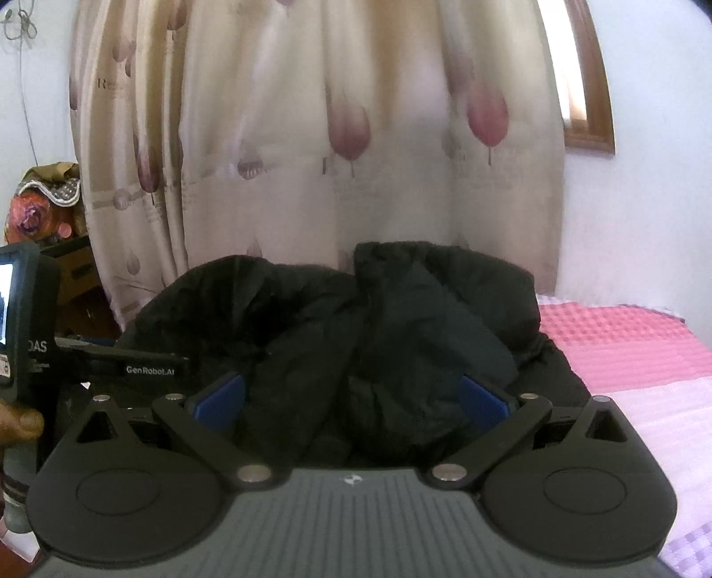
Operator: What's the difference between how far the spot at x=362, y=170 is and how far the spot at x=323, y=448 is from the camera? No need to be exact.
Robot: 33 cm
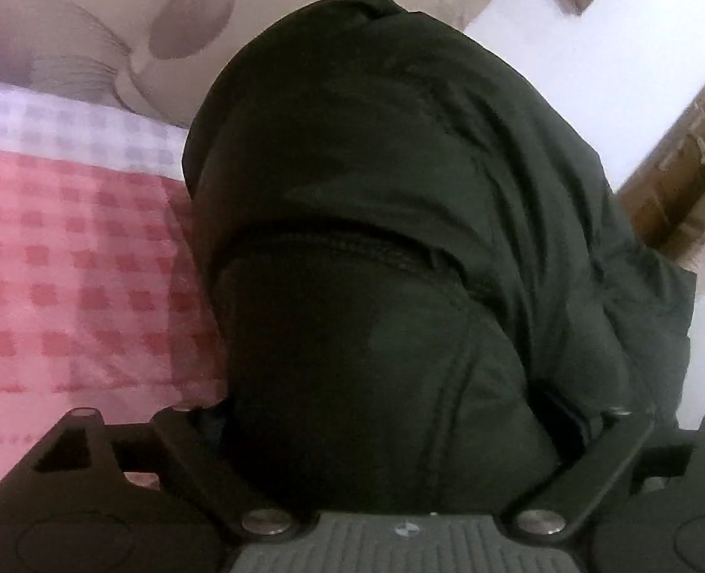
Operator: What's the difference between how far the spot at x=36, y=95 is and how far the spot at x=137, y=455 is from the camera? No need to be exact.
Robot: 16 cm
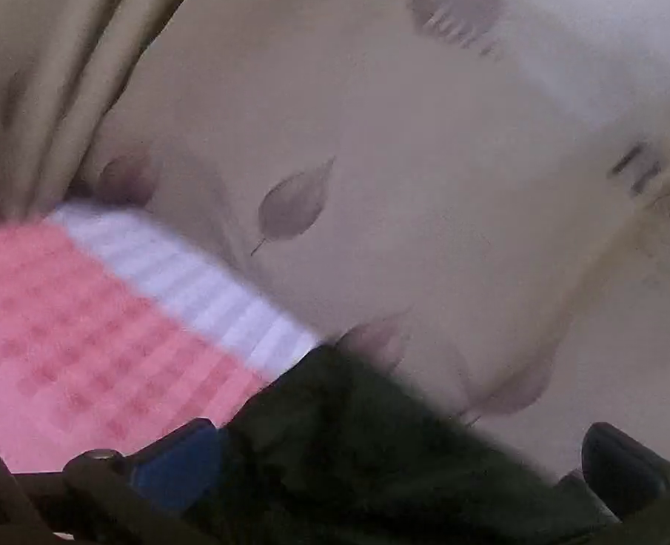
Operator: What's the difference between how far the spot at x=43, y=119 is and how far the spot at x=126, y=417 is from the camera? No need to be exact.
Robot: 18 cm
